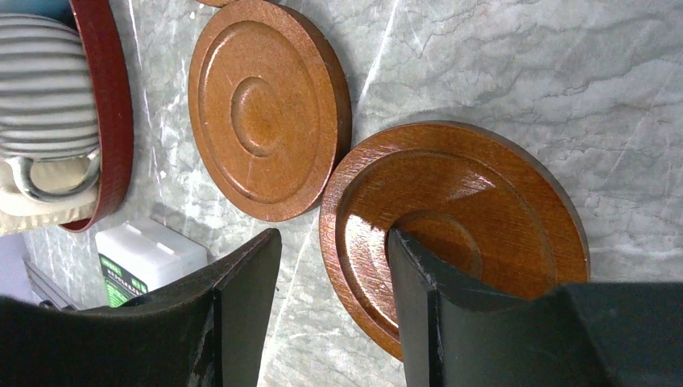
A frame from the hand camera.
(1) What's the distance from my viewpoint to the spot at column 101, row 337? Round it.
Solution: 0.05 m.
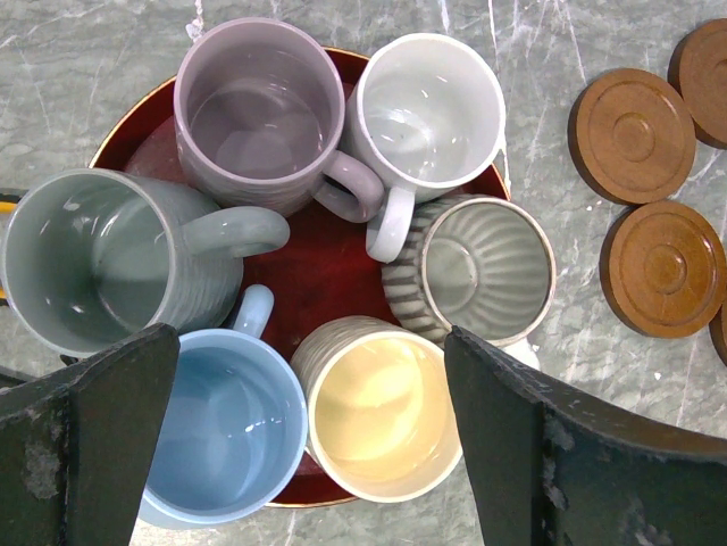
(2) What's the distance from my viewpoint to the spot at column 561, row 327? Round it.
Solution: 0.39 m.
